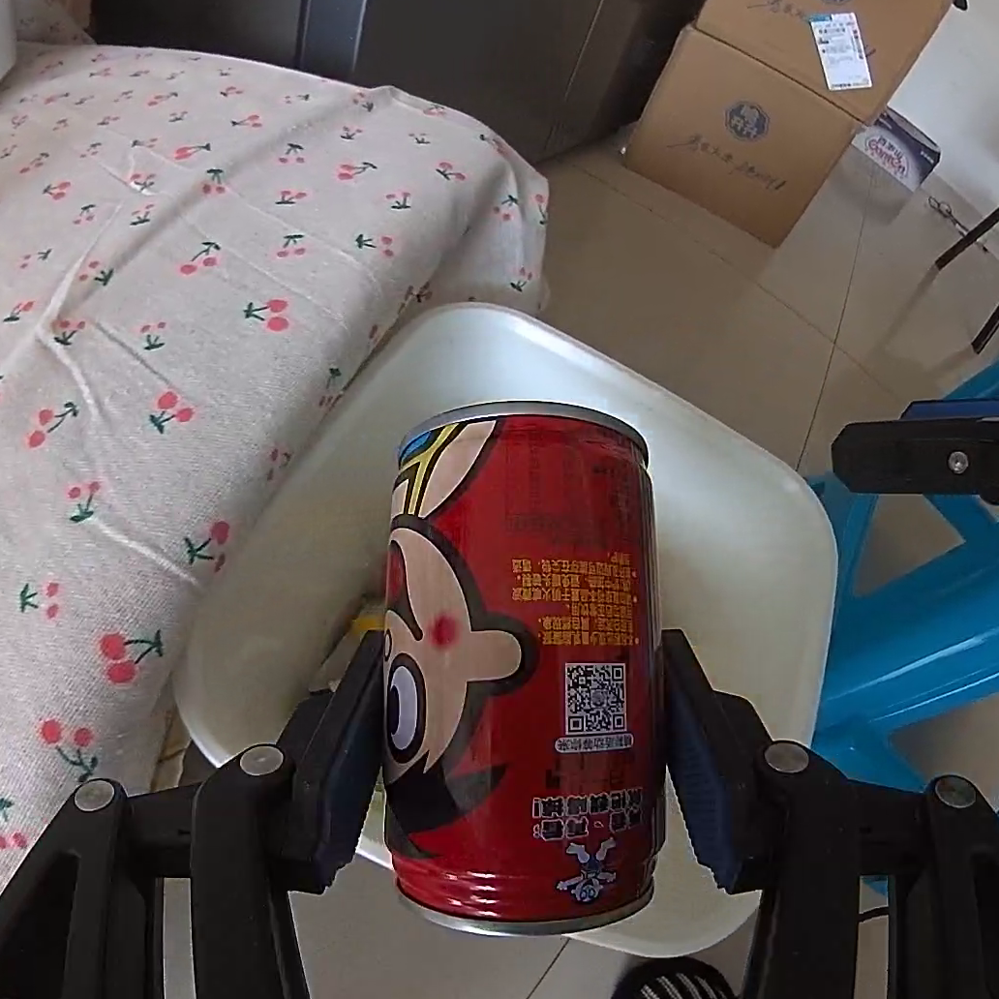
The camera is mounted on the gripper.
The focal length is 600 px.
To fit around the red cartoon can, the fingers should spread 0.04 meters.
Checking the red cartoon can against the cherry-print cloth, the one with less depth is the red cartoon can.
